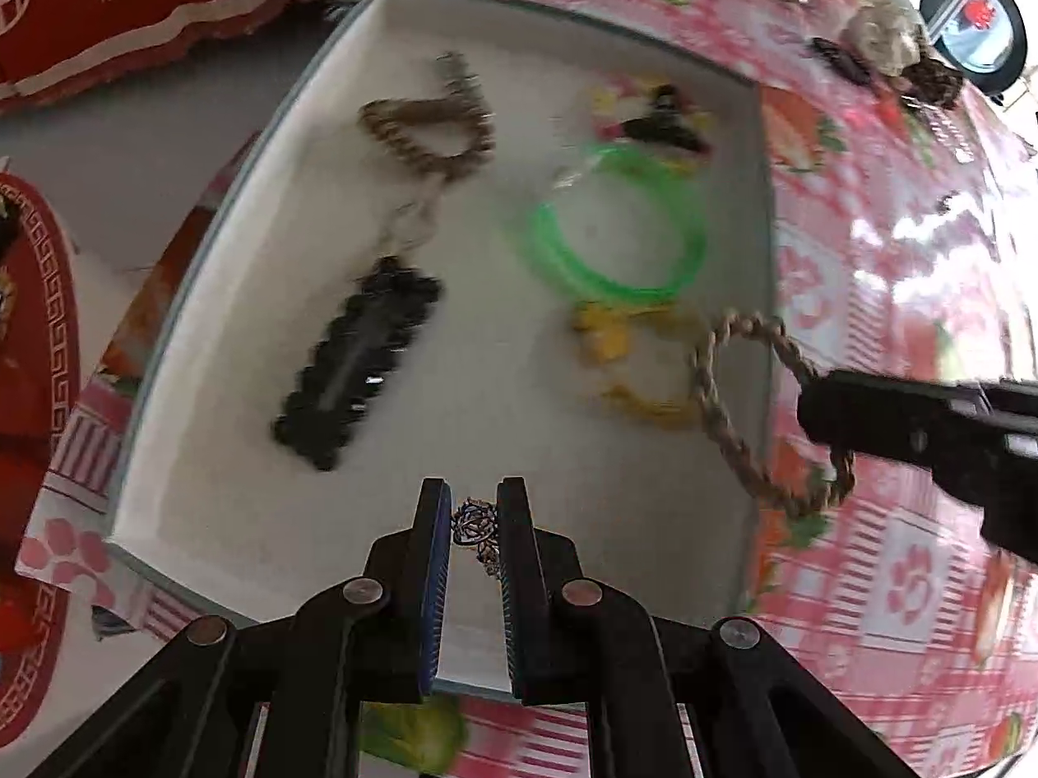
### camera to the white tray @ (220, 515) distance pls
Report lengths in meters.
0.164

### distance camera the black hair clip @ (362, 345)
Report lengths in meters.
0.177

### So how long's the black hair clip @ (362, 345) in meters?
0.079

